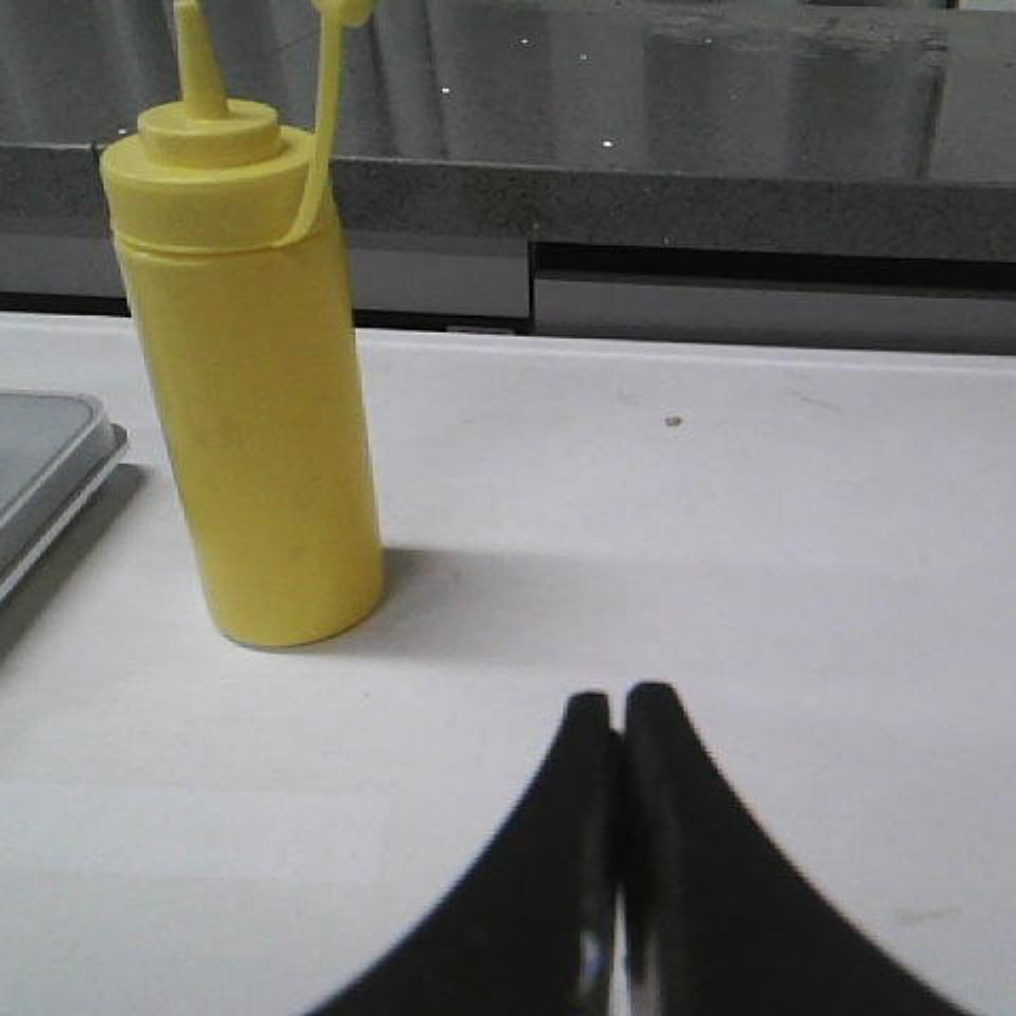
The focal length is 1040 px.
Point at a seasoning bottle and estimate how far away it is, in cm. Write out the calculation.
Location: (252, 382)
Edge pixels: (236, 99), (248, 645)
Span in pixels = √((248 − 236)² + (645 − 99)²) = 546 px
Actual span ≈ 17.5 cm
Depth = focal length × actual span ÷ span in pixels = 1040 × 17.5 ÷ 546 = 33.3 cm
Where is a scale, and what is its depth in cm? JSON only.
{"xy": [15, 500], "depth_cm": 37.3}
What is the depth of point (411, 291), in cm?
58.8
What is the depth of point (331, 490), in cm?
33.8
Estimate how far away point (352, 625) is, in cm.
37.1
